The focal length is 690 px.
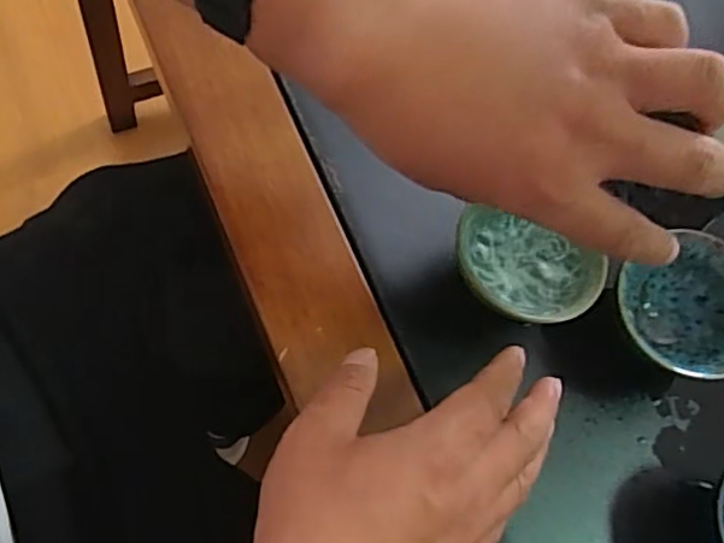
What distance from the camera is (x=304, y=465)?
0.916 ft

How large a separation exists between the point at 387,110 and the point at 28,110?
1.140m

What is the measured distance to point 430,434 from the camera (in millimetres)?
288

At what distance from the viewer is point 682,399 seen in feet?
1.395

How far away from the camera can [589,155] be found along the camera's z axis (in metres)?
0.293

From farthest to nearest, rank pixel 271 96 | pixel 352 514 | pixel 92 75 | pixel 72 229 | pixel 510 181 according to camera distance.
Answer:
1. pixel 92 75
2. pixel 72 229
3. pixel 271 96
4. pixel 510 181
5. pixel 352 514

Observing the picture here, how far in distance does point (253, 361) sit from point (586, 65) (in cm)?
29.1

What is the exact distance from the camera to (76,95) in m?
1.229

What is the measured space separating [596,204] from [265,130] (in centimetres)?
21.1

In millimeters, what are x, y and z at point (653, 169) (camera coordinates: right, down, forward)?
(111, -38, 302)

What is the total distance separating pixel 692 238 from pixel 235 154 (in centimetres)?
26.7

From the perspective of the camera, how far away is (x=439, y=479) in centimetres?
27.8

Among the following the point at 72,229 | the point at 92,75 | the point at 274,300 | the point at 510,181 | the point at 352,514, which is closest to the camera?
the point at 352,514

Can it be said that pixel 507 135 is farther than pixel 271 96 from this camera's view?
No

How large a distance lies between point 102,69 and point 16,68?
0.193 m

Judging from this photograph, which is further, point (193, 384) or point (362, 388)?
point (193, 384)

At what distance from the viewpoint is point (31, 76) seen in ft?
4.034

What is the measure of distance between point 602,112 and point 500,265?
135 mm

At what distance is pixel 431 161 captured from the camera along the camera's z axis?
0.984ft

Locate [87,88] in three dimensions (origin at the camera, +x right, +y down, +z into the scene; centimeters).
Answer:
(-49.7, -32.9, 122.8)

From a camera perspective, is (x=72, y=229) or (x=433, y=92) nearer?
(x=433, y=92)

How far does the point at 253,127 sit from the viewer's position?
0.436 meters

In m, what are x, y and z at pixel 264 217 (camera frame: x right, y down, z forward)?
(-0.059, -0.031, 0.410)
